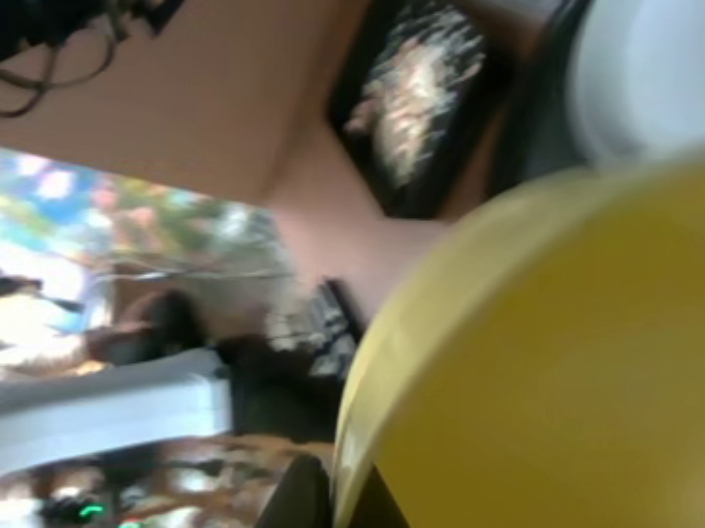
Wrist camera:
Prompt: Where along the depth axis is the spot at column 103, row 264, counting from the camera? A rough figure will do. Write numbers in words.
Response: two thousand seven hundred fifty-eight millimetres

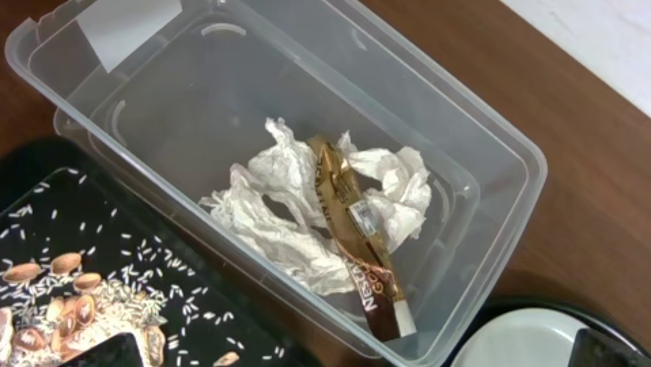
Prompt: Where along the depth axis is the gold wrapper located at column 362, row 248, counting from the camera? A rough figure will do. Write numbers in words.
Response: three hundred thirty-two millimetres

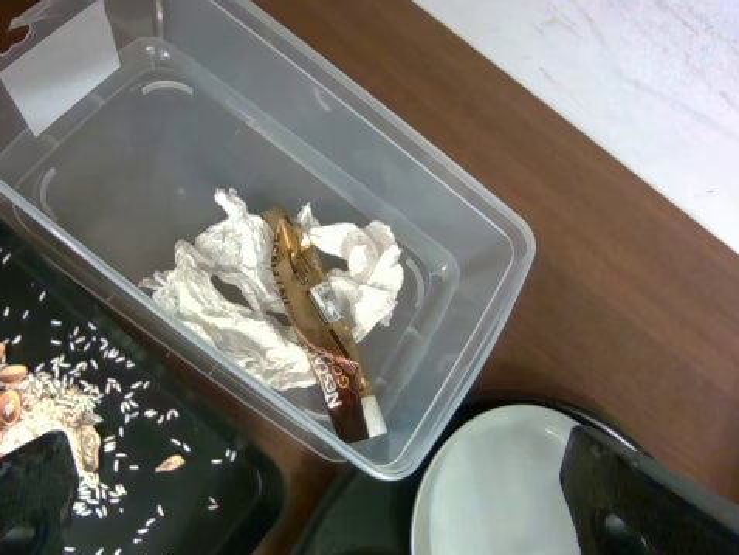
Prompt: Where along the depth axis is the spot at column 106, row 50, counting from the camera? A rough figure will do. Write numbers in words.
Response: three hundred twenty-six millimetres

